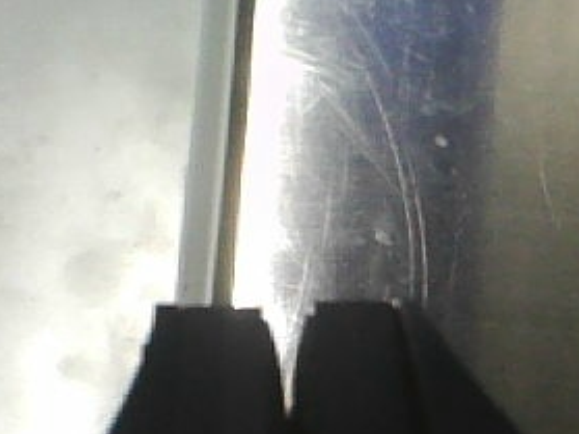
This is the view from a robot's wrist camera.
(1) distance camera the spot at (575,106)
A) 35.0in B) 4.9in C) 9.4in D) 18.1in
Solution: C)
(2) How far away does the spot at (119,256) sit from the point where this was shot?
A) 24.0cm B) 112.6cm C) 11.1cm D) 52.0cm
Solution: A)
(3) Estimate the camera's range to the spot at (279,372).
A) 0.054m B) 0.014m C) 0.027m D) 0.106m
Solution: D)
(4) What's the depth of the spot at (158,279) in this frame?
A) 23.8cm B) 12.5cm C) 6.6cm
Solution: A)
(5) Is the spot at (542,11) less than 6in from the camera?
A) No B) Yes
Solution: A)
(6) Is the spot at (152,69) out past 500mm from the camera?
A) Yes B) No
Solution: B)
